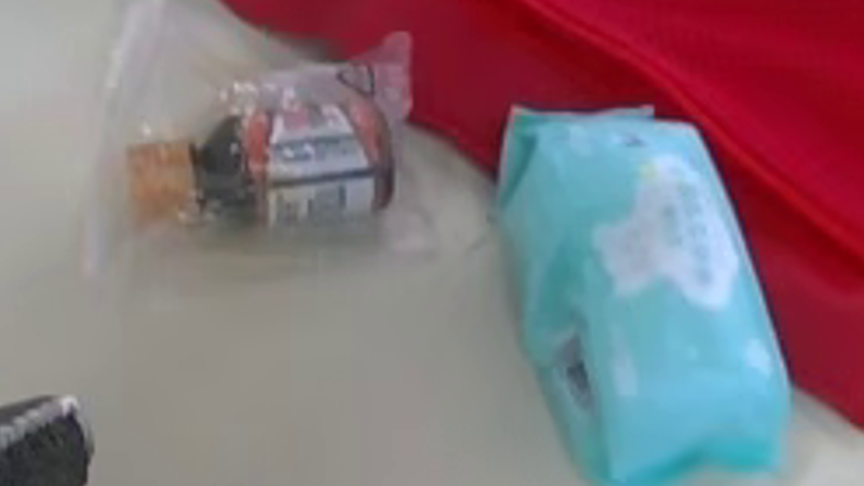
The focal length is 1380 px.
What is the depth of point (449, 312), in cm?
31.3
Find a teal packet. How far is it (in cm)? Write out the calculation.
Location: (648, 323)
Endpoints: (605, 116), (679, 476)
Size in pixels = sqrt((679 - 605)^2 + (476 - 116)^2) = 368 px
True size: about 8.3 cm
Depth = focal length * true size / size in pixels = 1380 * 8.3 / 368 = 31.1 cm
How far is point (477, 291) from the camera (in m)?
0.32
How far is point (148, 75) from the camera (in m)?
0.35
